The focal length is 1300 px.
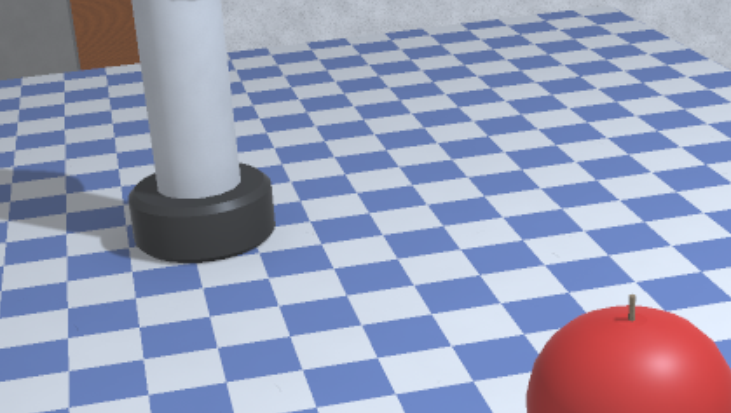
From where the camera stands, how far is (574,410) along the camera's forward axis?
1.565 feet

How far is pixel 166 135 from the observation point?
746 millimetres

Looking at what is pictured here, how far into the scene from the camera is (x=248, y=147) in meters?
0.947

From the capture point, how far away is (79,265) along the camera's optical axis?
76.4 centimetres

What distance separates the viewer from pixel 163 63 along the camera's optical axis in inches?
28.67

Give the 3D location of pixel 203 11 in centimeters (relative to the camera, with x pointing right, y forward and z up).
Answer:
(-9.0, 72.3, 10.9)

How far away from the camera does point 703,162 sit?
2.802 ft

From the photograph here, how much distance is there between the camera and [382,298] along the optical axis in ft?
2.281

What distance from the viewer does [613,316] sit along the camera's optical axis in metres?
0.498

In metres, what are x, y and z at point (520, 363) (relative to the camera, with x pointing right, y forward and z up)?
(0.074, 0.619, -0.075)

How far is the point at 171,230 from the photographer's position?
2.450ft
